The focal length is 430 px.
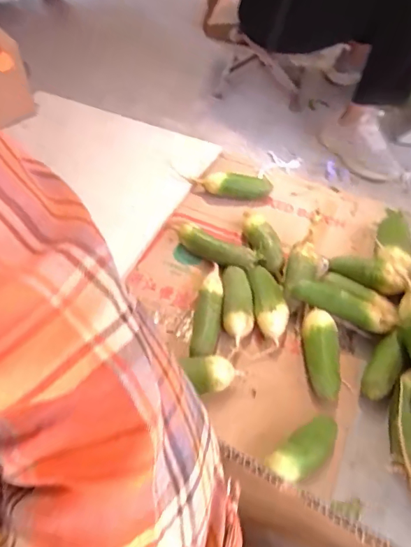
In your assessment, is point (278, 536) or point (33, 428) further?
point (278, 536)

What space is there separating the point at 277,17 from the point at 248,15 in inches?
3.80

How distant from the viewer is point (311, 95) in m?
1.39

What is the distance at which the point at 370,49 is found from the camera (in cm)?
135.0

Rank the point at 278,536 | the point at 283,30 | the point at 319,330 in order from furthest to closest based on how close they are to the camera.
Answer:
1. the point at 283,30
2. the point at 319,330
3. the point at 278,536

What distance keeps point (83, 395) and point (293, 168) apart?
1110 millimetres

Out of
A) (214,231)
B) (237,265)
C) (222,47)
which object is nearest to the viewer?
(237,265)

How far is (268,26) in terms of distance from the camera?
1150 mm

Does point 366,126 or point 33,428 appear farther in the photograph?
point 366,126

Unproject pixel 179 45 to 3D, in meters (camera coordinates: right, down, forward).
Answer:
(-0.100, -0.885, 1.693)

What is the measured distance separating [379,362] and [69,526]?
720 millimetres

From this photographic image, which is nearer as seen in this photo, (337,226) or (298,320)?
(298,320)

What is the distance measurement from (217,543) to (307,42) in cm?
124.3

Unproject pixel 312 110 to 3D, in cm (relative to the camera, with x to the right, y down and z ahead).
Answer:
(32.2, -49.5, 132.3)

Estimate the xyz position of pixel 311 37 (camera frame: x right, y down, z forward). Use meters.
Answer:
(0.275, -0.613, 1.142)

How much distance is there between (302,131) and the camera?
1.28 metres

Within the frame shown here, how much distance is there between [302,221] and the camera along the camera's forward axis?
1028mm

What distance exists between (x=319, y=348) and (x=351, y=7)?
0.94 m

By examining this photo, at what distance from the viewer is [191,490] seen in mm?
155

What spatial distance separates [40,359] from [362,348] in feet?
2.65

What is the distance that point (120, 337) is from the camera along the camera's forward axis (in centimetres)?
13.1

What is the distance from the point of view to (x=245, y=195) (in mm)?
1048

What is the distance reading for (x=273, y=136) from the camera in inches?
51.37
